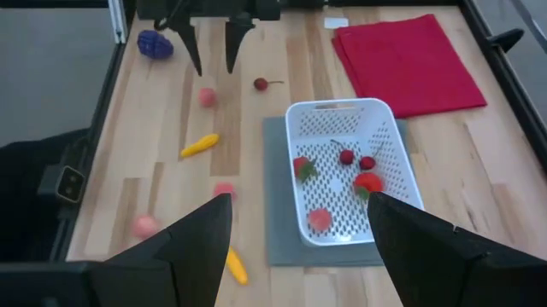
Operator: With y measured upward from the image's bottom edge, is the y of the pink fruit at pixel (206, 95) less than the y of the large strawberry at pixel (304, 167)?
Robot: No.
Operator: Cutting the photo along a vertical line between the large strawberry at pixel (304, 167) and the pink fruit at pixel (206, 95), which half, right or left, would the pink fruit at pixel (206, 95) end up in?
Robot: Left.
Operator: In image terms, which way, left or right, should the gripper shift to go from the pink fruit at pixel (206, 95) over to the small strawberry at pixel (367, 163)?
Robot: Right.
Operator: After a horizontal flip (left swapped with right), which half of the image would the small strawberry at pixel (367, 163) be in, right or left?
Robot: Left.
